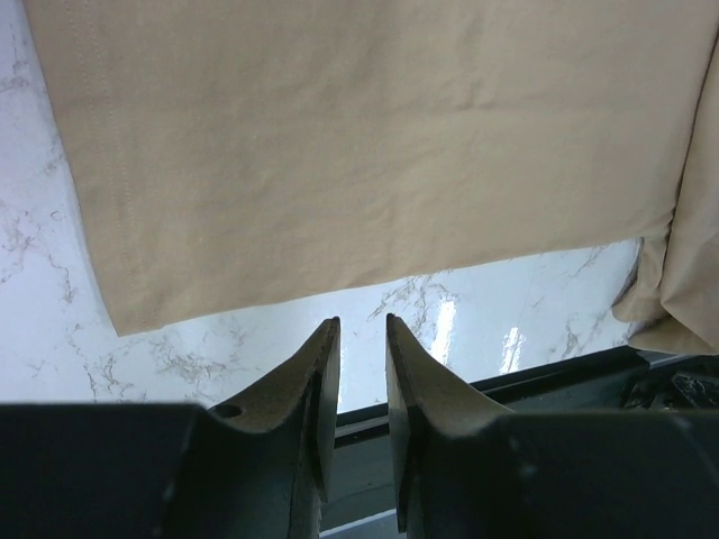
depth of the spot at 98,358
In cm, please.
Approximately 25.6 centimeters
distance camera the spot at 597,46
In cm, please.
Approximately 26.1 centimeters
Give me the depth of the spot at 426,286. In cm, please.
Approximately 31.7 centimeters
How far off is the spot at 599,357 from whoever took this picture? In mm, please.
Approximately 458 millimeters
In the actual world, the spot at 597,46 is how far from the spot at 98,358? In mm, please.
Approximately 349 millimeters
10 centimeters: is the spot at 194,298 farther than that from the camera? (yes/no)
Yes
